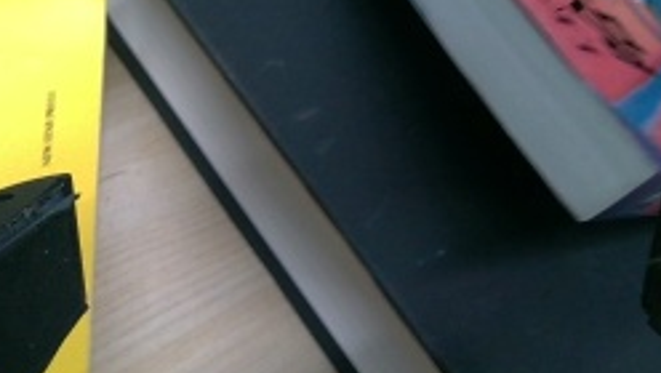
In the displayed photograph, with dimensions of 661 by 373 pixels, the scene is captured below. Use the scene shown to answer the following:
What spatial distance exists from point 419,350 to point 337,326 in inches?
0.95

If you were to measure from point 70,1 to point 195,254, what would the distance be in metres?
0.07

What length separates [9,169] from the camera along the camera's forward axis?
12.4 centimetres

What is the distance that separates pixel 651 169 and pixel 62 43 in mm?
134

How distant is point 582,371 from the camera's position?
132 mm

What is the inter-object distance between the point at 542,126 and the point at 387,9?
6.4 centimetres

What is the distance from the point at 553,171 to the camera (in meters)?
0.12

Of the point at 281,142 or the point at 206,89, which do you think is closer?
the point at 281,142

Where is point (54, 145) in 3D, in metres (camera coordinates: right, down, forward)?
(-0.063, -0.009, 0.129)

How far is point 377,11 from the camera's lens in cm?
16.3

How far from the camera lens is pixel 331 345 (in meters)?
0.15

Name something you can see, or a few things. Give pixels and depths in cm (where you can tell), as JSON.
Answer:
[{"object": "black book", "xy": [385, 193], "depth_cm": 13.3}, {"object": "red book", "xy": [595, 17]}]

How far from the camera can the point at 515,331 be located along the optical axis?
0.13 m

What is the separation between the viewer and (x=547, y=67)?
4.83 inches

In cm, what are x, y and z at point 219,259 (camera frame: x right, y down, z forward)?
(-2.9, 1.9, 15.1)

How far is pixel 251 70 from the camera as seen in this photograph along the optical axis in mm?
135

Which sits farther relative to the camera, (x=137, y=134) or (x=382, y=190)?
(x=137, y=134)

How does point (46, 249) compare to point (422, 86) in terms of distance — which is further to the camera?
point (422, 86)
